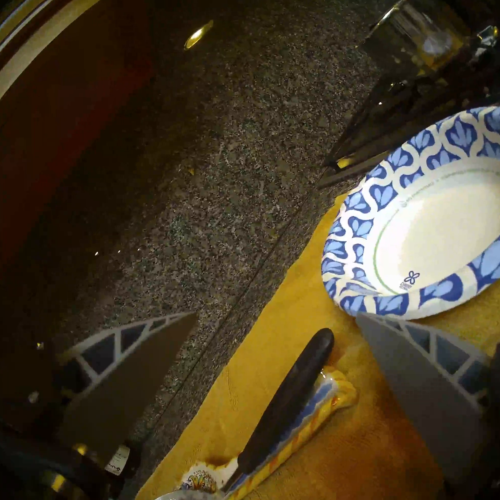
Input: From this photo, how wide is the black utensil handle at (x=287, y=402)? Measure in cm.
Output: 2.0 cm
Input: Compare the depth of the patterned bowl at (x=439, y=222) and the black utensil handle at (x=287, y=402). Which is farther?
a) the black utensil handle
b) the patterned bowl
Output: b) the patterned bowl
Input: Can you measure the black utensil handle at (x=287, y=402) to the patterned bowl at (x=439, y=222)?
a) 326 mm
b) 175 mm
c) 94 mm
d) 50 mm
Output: b) 175 mm
